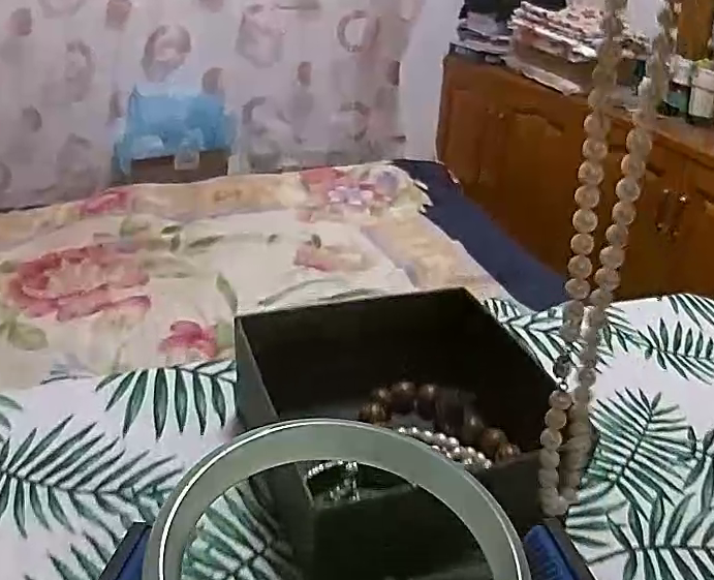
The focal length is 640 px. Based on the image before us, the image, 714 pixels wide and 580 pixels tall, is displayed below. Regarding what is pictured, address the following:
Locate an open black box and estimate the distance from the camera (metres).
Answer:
(400, 347), 0.342 metres

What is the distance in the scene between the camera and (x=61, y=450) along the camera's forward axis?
0.958 ft

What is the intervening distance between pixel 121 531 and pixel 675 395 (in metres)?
0.34

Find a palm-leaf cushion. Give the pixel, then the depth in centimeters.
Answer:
(709,483), 30.2 centimeters

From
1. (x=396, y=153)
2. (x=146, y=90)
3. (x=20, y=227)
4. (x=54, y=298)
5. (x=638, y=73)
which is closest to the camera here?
(x=54, y=298)

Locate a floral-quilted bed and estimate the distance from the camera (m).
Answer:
(143, 276), 1.063 m

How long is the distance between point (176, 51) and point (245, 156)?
0.44m

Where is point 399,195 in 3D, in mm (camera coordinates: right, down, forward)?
(97, -218, 1459)

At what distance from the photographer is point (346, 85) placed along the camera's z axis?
2094mm

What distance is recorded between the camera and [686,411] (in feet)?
1.17

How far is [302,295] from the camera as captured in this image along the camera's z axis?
1035mm

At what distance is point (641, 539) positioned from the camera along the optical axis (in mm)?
267

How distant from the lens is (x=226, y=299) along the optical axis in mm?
1008

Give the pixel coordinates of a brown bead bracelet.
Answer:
(431, 401)

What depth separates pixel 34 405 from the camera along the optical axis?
1.043 feet

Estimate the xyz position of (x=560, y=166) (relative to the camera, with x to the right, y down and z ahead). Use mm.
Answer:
(595, -371, 1786)

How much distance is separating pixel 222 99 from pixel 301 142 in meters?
0.31

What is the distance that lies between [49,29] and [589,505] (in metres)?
1.99

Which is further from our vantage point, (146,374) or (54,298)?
(54,298)

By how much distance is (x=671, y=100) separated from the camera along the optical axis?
168.5 cm

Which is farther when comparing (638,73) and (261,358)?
(638,73)

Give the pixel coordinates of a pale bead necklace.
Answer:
(607, 203)
